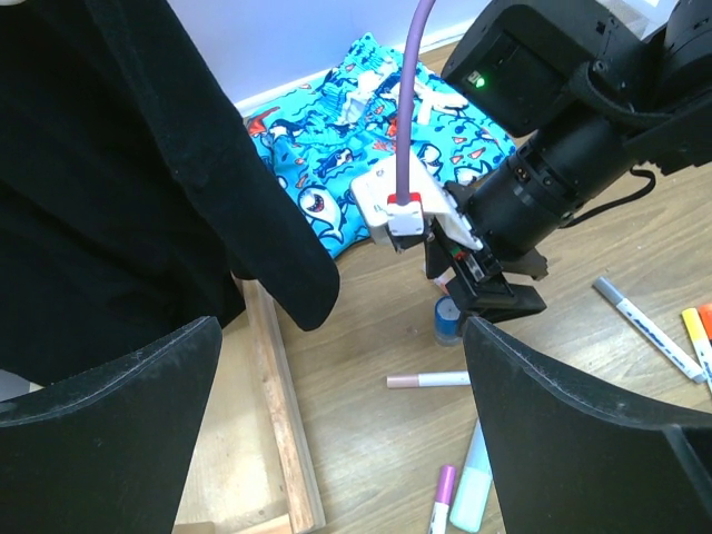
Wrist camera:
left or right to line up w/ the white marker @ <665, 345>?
right

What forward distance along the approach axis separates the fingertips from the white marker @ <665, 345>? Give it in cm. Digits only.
12.1

